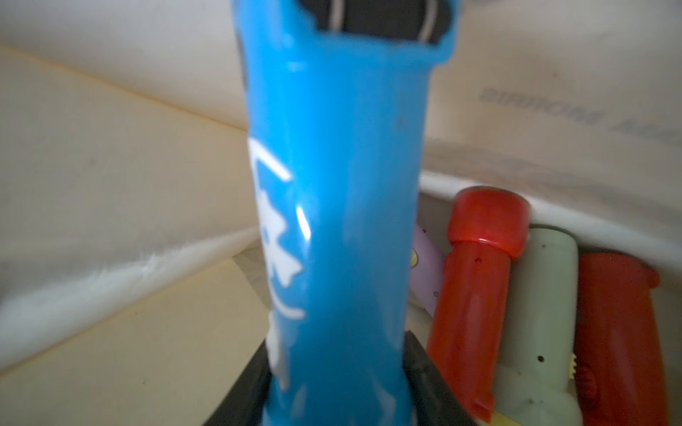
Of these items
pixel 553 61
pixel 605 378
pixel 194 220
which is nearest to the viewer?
pixel 553 61

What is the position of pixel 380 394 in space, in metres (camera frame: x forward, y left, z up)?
(0.061, -0.011, -0.044)

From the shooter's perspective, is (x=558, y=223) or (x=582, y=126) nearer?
(x=582, y=126)

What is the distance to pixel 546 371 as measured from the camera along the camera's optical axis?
132mm

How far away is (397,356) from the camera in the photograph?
0.07 meters

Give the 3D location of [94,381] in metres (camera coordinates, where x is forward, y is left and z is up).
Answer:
(0.087, 0.090, -0.058)

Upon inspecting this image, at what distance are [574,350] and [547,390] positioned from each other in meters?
0.04

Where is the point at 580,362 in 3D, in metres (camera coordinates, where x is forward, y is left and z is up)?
(0.142, -0.144, -0.084)

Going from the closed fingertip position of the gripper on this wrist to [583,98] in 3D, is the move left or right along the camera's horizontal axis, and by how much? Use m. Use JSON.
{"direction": "right", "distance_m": 0.068}

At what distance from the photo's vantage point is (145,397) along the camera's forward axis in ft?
0.32

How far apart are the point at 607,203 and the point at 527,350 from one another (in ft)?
0.28

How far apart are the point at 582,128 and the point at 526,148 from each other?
22 mm

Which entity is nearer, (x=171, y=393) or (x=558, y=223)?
(x=171, y=393)

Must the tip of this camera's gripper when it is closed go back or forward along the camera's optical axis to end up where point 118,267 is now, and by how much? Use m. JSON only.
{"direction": "back", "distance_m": 0.031}

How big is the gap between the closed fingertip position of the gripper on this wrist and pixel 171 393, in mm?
78

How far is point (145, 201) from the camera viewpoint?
72 mm

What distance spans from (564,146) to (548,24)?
2.12 inches

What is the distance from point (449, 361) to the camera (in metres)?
0.14

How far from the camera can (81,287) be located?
5.8 centimetres

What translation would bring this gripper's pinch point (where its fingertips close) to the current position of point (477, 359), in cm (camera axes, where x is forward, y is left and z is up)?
(3.6, -7.5, -2.5)

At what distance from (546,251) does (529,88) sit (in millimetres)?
127

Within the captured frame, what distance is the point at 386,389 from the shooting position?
0.203 ft

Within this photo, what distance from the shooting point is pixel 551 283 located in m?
0.15

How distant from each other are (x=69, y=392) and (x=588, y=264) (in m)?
0.26

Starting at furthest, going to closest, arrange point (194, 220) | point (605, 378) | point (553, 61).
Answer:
point (605, 378) → point (194, 220) → point (553, 61)

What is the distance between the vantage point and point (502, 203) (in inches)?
5.71

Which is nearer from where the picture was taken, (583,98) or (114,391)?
(583,98)
